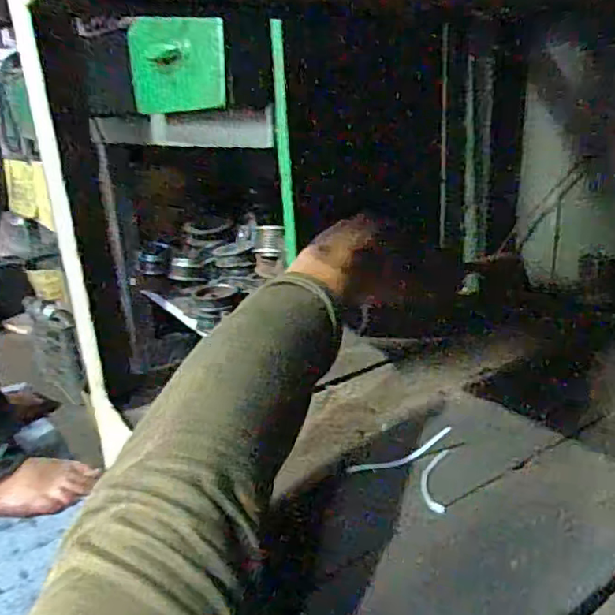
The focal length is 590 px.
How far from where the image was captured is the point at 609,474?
1.213ft

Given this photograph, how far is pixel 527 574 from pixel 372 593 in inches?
3.15

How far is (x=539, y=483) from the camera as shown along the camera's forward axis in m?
0.36

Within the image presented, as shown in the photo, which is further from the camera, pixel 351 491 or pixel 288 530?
pixel 351 491

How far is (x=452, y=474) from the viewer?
0.38 meters

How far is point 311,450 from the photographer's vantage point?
0.41m

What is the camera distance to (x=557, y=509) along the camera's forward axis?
1.110 feet

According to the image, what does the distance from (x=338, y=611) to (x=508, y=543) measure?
106 mm

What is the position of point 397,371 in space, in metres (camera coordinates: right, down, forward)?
(0.083, 0.059, 0.542)

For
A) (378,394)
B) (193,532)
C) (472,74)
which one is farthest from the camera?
(472,74)

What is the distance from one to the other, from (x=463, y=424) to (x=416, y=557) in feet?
0.49

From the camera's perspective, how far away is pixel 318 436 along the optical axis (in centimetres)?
43.5

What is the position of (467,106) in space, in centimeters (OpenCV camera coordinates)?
(17.9, -22.4, 66.3)

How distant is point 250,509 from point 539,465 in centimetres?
21.2

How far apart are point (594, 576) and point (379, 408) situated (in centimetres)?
21.2

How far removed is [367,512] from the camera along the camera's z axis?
0.34 meters

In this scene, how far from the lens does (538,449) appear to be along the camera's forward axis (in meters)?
0.40

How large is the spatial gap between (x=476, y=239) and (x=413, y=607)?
1.669ft

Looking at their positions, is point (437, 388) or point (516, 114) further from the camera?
point (516, 114)

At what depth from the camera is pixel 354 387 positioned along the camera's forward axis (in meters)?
0.51

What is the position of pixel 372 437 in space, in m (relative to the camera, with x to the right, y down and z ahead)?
(0.048, 0.097, 0.440)

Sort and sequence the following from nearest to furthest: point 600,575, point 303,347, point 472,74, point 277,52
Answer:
point 600,575 → point 303,347 → point 277,52 → point 472,74

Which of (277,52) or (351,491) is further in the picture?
(277,52)
